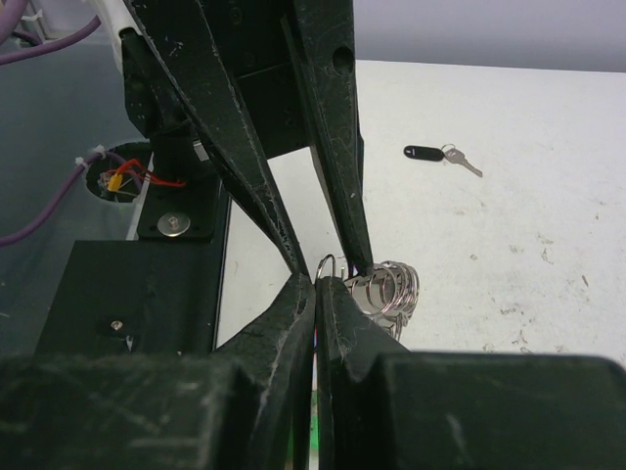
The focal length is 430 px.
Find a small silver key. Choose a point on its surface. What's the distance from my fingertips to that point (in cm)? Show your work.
Where the fingertips would meet: pixel (314, 286), depth: about 14.9 cm
Small silver key: pixel (455, 156), depth: about 51.1 cm
Ahead = object depth - fingertip depth = 51.1 - 14.9 = 36.2 cm
Right of the fingertips: about 16.2 cm
Down from the fingertips: about -11.2 cm
Distance = sqrt(ahead^2 + right^2 + down^2) = sqrt(36.2^2 + 16.2^2 + (-11.2)^2) = 41.2 cm
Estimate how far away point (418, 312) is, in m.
0.374
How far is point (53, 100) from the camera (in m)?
0.516
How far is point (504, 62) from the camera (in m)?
0.695
